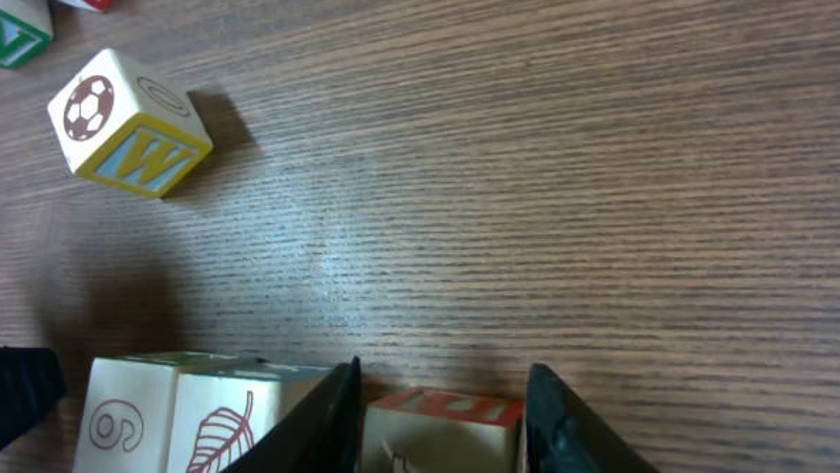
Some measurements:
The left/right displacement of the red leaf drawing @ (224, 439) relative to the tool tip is 47 mm left.
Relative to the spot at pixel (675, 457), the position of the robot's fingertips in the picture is higher.
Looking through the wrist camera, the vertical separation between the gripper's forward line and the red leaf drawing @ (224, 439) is 14 mm down.
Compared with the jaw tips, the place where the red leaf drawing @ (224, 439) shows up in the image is lower.
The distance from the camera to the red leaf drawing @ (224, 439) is 99 mm.
